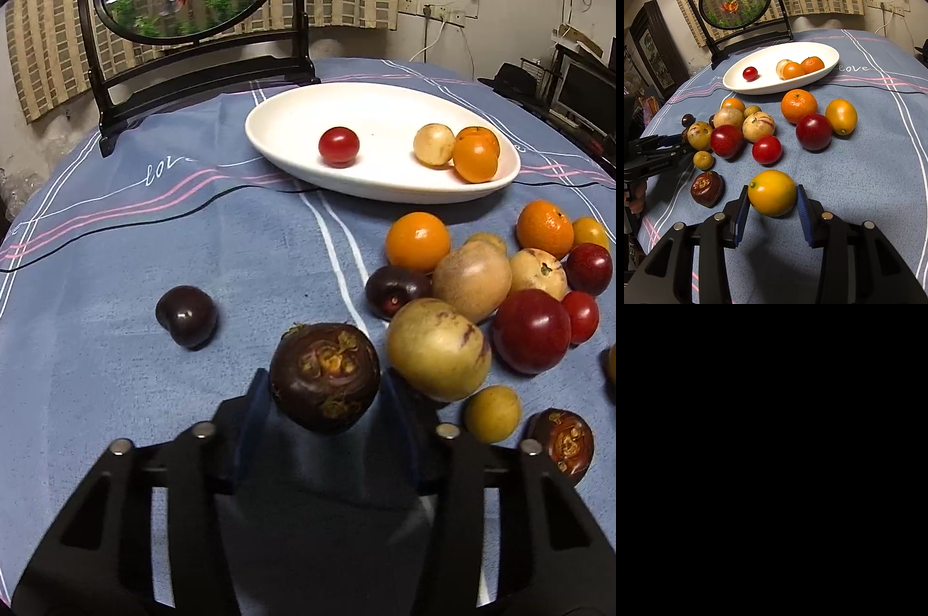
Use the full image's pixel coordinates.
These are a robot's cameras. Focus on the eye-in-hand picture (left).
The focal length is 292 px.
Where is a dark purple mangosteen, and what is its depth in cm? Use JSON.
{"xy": [324, 377], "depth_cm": 10.1}
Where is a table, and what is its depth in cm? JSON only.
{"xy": [110, 266], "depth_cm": 16.1}
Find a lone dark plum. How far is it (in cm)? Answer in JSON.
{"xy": [186, 316], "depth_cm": 12.2}
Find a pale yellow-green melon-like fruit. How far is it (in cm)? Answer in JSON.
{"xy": [435, 348], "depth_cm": 9.1}
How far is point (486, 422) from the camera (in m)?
0.094
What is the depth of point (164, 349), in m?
0.131
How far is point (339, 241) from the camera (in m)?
0.166
